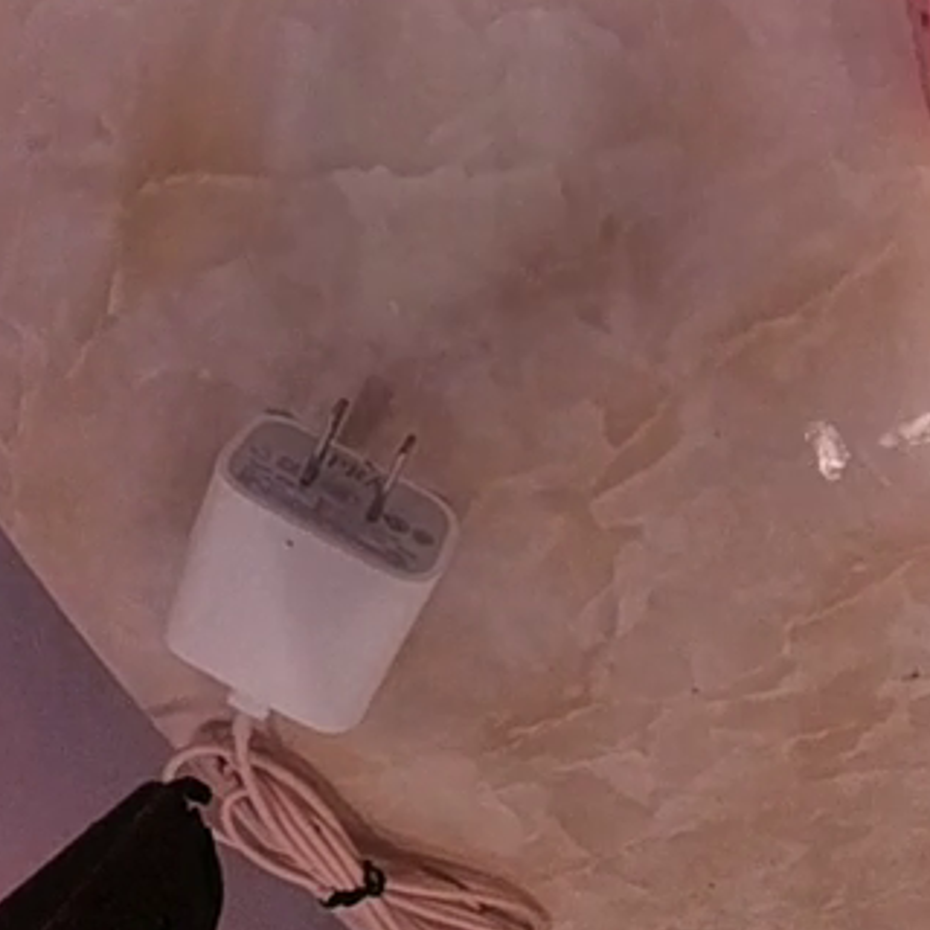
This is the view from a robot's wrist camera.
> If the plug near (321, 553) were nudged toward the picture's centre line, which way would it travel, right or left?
Right
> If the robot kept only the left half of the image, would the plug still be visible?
Yes
